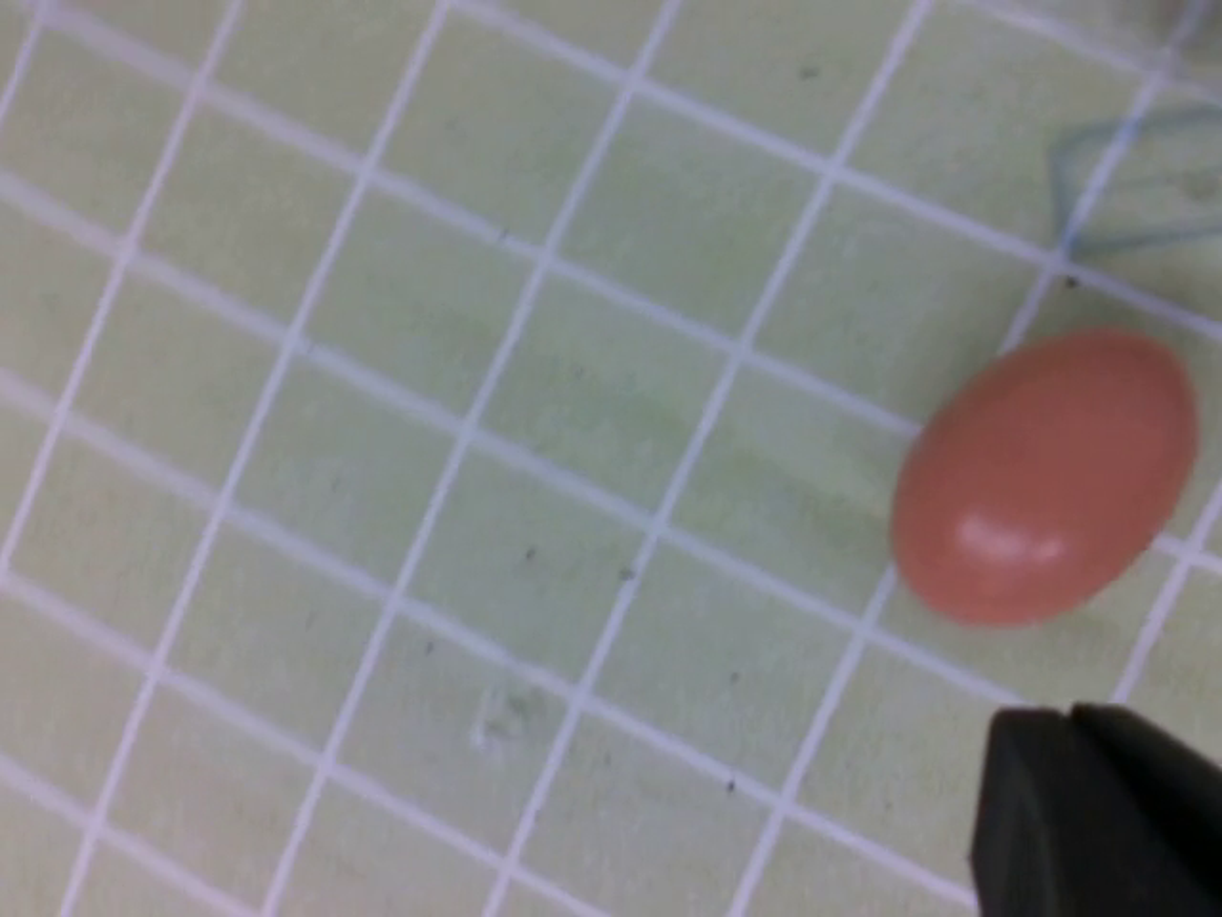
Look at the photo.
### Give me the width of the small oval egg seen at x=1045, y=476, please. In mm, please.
43

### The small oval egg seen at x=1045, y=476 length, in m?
0.062

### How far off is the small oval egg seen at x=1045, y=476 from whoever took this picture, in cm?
20.3

